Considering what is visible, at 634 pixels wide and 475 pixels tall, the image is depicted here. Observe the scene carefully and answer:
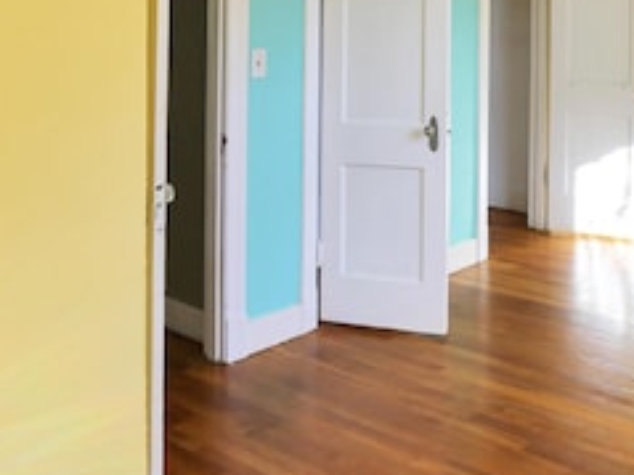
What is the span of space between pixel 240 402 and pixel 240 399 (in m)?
0.03

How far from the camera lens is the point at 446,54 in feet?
14.5

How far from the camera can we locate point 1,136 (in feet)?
7.97

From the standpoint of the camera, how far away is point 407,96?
14.8 ft

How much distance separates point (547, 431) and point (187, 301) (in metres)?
1.96

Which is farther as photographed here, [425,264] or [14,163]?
[425,264]

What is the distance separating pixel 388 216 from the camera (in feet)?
15.2

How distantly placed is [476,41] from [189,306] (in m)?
2.31

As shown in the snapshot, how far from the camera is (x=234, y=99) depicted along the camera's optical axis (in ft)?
14.2

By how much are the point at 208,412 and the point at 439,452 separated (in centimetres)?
94

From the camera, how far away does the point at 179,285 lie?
478 cm

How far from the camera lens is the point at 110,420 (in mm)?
2702

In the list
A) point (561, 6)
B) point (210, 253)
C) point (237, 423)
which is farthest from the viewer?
point (561, 6)

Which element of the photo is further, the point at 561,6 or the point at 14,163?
the point at 561,6

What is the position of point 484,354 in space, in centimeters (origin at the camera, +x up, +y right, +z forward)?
(-51, 73, 426)

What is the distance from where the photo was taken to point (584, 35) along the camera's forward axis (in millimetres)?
6388

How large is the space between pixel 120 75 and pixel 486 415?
179 centimetres

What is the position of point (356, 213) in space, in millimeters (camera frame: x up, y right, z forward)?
(110, 198, 4713)

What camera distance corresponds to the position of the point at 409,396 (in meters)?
3.81

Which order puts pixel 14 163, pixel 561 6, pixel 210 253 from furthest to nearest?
pixel 561 6 → pixel 210 253 → pixel 14 163

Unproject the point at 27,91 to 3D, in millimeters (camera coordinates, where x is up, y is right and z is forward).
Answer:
(336, -655, 2465)

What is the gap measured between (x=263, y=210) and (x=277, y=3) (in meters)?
0.91
